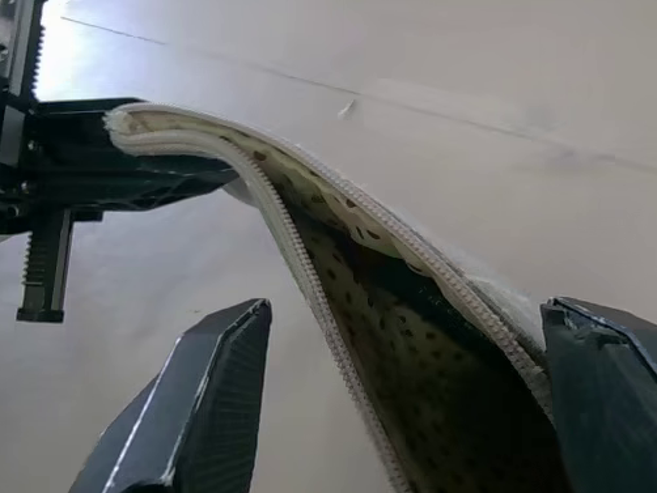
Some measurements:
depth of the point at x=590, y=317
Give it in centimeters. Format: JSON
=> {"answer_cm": 8.1}
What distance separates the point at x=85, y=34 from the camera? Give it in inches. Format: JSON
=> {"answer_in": 22.2}
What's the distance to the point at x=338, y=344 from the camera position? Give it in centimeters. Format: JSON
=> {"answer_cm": 11.2}
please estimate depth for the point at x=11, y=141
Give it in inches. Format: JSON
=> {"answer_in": 7.4}
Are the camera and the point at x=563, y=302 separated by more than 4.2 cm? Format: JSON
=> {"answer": true}
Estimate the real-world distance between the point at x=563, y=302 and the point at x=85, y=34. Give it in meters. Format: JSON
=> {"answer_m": 0.605}
